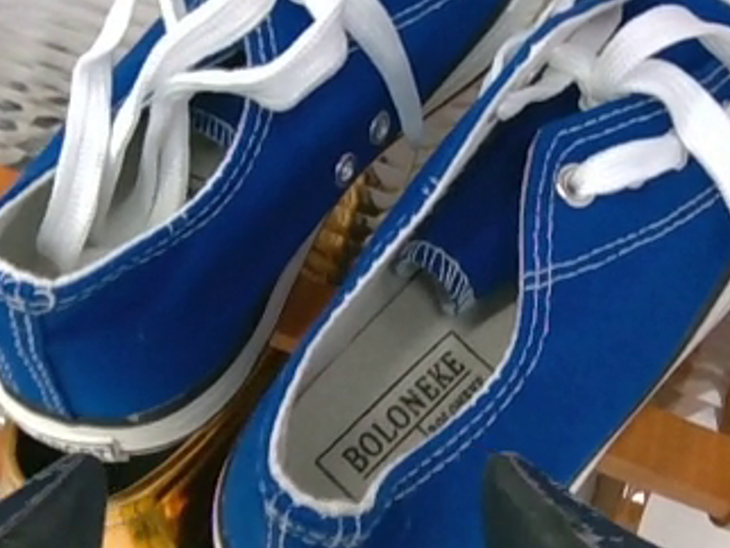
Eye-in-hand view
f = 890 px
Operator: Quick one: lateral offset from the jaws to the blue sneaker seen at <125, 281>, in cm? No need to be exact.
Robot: left 3 centimeters
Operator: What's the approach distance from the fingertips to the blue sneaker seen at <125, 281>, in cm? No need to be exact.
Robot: 4 centimeters
